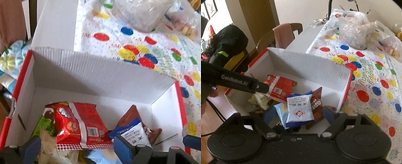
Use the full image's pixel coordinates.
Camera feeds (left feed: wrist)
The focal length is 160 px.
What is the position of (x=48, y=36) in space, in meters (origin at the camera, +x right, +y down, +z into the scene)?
(-0.137, -0.124, 0.393)

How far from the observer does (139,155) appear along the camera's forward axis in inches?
3.26

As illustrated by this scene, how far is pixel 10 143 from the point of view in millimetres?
158

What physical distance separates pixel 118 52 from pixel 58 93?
208mm

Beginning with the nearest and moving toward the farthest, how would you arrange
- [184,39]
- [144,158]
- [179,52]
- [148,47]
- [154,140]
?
1. [144,158]
2. [154,140]
3. [148,47]
4. [179,52]
5. [184,39]

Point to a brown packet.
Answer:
[131, 116]

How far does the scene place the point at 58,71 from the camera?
26.4 cm

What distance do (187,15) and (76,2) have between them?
1.556ft

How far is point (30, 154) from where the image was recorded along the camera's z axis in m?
0.097

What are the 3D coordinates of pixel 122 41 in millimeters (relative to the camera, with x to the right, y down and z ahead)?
(66, -122, 456)

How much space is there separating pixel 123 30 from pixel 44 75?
32.1 centimetres

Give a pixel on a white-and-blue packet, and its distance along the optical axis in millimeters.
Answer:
[133,131], 227 millimeters

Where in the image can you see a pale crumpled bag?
(56, 155)

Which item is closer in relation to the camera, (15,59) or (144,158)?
(144,158)

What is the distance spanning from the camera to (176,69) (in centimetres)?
46.1

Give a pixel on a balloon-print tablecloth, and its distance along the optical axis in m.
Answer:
(152, 44), 0.492 m

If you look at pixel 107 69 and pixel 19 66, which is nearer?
pixel 107 69

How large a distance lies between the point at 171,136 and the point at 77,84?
19.9 centimetres

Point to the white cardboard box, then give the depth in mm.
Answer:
(93, 70), 264 mm

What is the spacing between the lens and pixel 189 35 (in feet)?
2.092

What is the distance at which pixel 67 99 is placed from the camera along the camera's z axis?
29.9 centimetres

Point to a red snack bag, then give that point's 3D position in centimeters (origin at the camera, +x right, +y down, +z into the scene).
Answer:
[81,126], at (-2.6, 6.0, 20.7)

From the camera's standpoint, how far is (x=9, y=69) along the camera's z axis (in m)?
0.522
